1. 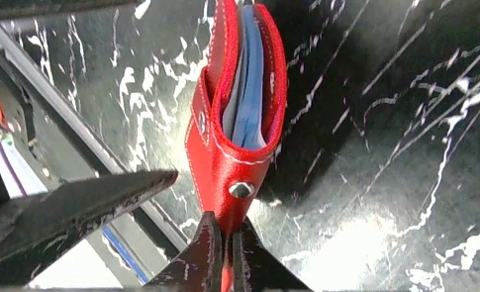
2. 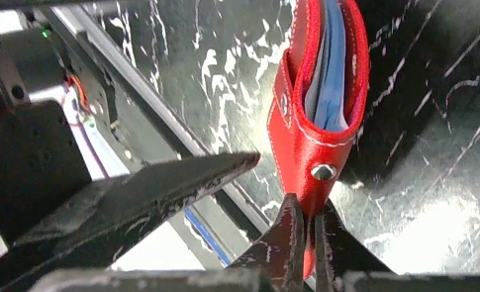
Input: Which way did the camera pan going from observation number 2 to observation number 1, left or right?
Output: right
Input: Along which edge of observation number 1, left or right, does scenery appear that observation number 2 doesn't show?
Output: right
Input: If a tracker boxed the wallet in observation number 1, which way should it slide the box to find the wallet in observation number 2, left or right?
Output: right
